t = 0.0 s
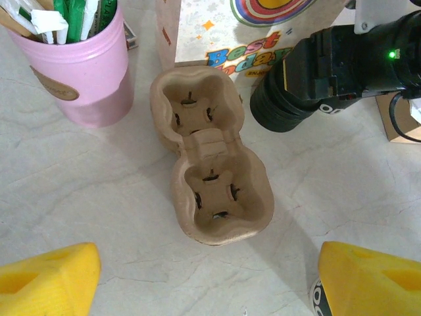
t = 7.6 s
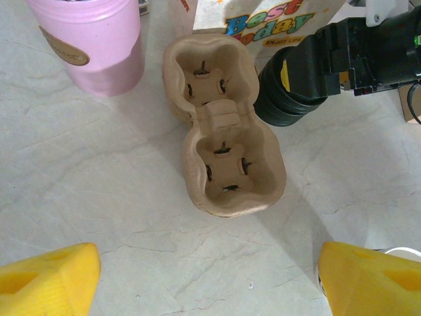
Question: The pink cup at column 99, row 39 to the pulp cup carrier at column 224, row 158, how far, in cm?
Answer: ~18.5 centimetres

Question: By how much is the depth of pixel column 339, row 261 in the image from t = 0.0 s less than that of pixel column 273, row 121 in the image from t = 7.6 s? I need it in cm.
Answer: 28.7 centimetres

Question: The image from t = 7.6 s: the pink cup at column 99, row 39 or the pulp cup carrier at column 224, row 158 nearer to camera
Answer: the pink cup

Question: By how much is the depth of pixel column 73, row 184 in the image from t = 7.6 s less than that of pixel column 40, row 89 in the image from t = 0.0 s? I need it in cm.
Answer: 5.0 centimetres

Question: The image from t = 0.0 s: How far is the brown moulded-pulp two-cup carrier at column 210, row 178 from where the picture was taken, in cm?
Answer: ~32.5 centimetres

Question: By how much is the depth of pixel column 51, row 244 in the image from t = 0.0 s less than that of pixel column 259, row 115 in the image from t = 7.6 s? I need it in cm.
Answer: 6.9 centimetres

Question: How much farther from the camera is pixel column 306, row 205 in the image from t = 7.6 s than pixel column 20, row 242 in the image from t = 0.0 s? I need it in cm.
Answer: 6.3 centimetres

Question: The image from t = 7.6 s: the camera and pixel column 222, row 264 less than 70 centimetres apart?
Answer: yes

